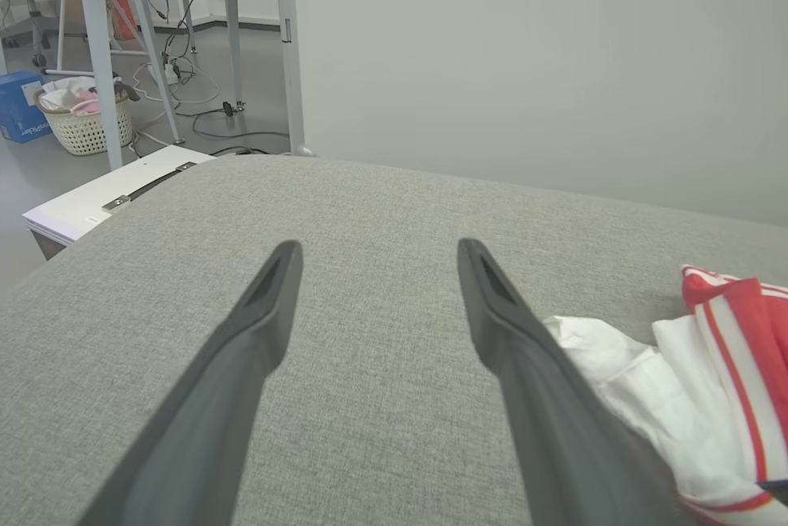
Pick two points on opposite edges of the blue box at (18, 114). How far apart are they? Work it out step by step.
Physical span ≈ 21.5 cm
Endpoints: (9, 73), (25, 141)
Span in pixels = √((25 - 9)² + (141 - 73)²) = 70 px
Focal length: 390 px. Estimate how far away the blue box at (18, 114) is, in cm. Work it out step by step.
Depth = focal length · physical span / span in pixels = 390 · 21.5 / 70 = 119.8 cm
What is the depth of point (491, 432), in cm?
18.3
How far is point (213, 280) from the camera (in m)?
0.266
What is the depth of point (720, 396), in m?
0.179
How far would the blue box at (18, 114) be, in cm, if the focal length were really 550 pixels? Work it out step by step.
Depth = focal length · physical span / span in pixels = 550 · 21.5 / 70 = 168.9 cm
